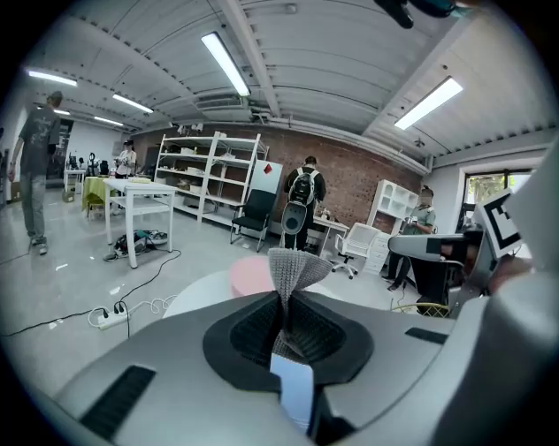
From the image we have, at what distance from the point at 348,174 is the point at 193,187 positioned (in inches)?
131.85

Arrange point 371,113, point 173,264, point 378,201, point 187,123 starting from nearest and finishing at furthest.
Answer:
1. point 173,264
2. point 371,113
3. point 378,201
4. point 187,123

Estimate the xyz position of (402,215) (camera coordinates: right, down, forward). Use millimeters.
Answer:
(2724, -165, 2320)

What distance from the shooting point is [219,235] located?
7.346 ft

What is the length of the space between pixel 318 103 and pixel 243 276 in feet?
9.65

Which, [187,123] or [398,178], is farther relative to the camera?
[187,123]

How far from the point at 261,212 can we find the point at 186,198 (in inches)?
90.82

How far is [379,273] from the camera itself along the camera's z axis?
214.9 cm

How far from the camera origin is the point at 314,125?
219.2cm

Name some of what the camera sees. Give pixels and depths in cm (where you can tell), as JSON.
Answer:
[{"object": "pink plate", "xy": [249, 276], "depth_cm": 39.5}, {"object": "cloth", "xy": [295, 269]}]

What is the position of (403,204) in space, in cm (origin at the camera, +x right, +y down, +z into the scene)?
(271.7, -41.7, 227.7)

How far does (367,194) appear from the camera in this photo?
258.0cm

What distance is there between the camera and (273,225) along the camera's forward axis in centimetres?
299.0

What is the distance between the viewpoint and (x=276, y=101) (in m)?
2.06

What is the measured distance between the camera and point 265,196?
2.27 meters

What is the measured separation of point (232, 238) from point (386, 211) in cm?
313.6

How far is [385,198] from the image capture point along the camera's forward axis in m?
2.39

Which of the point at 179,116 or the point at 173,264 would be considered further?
the point at 179,116
